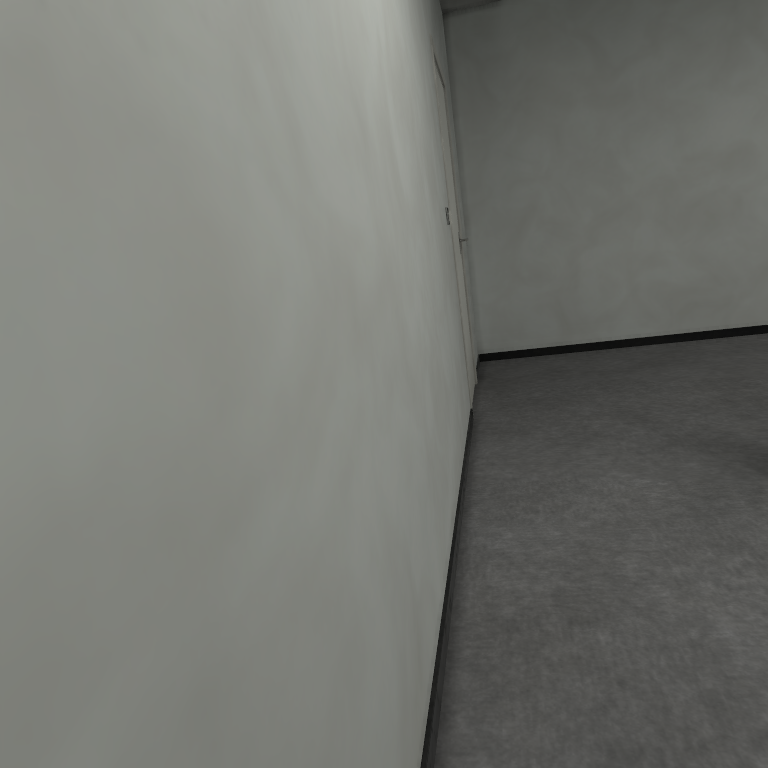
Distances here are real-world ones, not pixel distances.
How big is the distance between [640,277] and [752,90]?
1.460m

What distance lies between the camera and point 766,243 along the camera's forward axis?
432.6 cm

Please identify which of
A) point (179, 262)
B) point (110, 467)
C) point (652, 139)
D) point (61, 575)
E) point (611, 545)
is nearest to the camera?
point (61, 575)

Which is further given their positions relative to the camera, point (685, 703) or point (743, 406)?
point (743, 406)

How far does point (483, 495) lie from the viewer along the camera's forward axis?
2.330 metres

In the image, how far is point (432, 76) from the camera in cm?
287.1

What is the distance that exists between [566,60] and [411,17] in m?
2.676

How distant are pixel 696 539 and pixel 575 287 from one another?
10.387ft

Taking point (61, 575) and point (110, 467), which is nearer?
point (61, 575)

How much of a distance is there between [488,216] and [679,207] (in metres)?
1.428

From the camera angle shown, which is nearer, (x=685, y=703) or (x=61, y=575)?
(x=61, y=575)

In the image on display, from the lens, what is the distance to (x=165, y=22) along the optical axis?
1.409 feet

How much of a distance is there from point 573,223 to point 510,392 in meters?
1.640

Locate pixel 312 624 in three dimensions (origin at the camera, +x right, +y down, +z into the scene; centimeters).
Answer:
(-7.5, 25.3, 60.7)

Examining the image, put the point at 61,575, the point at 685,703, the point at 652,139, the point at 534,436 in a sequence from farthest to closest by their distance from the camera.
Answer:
the point at 652,139 → the point at 534,436 → the point at 685,703 → the point at 61,575

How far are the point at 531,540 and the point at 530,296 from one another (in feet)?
10.299

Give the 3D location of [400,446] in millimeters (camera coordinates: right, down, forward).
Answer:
(34, 127, 1169)

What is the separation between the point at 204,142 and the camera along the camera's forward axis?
47.2 cm

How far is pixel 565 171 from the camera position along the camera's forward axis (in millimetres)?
4458

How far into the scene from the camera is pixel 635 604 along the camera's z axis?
5.051 ft

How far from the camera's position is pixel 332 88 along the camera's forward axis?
0.898m

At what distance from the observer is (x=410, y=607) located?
1117mm

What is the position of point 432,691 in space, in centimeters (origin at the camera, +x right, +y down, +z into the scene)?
(10.5, 66.6, 124.6)
